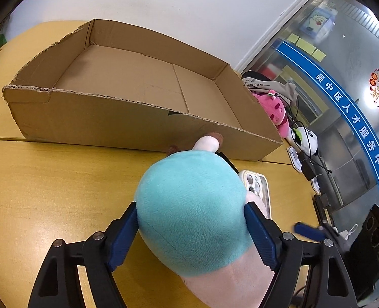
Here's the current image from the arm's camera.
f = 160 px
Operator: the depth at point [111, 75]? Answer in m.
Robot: 0.24
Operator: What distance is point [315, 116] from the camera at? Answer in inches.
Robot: 25
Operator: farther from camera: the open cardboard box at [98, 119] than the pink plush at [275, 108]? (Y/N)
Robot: N
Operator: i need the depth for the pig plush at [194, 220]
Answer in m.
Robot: 0.09
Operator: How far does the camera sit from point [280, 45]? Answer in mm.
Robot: 761
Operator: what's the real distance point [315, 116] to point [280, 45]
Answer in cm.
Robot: 58
